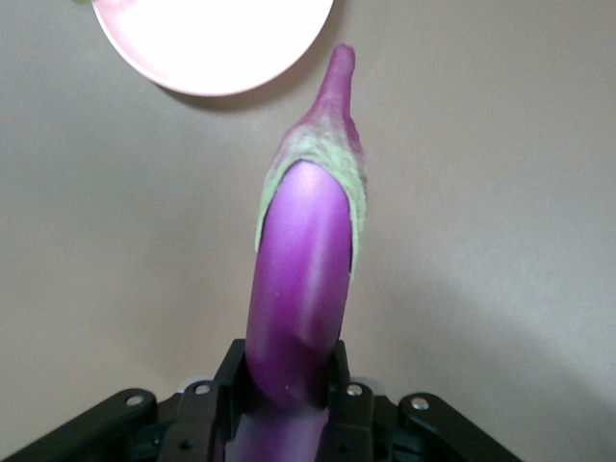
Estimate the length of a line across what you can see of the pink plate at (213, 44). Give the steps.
Actual span ~ 15.3 cm
Opposite edges: (115, 48), (308, 48)
Span in the image = 308 - 115 = 193 px
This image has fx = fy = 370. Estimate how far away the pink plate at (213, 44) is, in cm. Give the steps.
Depth = focal length * actual span / span in the image = 370 * 15.3 / 193 = 29.3 cm
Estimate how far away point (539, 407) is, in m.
0.319
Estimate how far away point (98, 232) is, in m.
0.329
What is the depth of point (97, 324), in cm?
33.6
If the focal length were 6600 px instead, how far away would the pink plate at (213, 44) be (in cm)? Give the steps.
Depth = focal length * actual span / span in the image = 6600 * 15.3 / 193 = 523.2 cm
